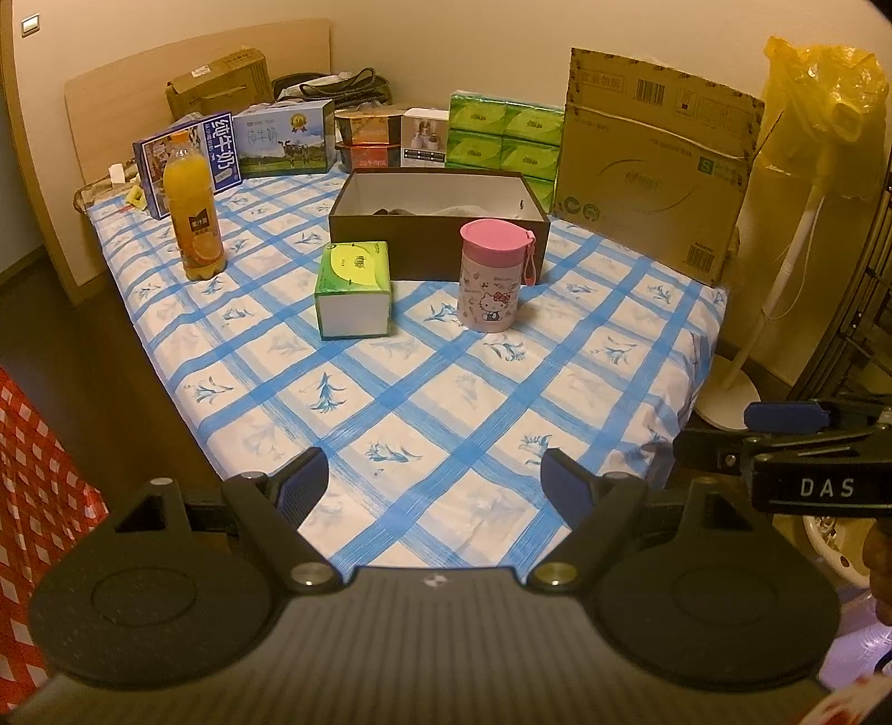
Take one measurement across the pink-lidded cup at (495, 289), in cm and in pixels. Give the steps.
True size ≈ 15.7 cm
Edges: (494, 332), (498, 219)
Size in pixels = √((498 - 494)² + (332 - 219)²) = 113 px
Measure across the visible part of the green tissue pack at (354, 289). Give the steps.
True size ≈ 9.7 cm
Edges: (315, 292), (391, 287)
Size in pixels = √((391 - 315)² + (292 - 287)²) = 76 px
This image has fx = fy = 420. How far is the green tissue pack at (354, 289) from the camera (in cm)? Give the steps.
Depth = focal length · true size / size in pixels = 420 · 9.7 / 76 = 53.6 cm
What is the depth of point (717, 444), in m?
0.15
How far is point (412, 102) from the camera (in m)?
1.60
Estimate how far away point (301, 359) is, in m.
0.53
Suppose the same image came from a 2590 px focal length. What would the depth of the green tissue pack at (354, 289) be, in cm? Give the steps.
Depth = focal length · true size / size in pixels = 2590 · 9.7 / 76 = 330.6 cm
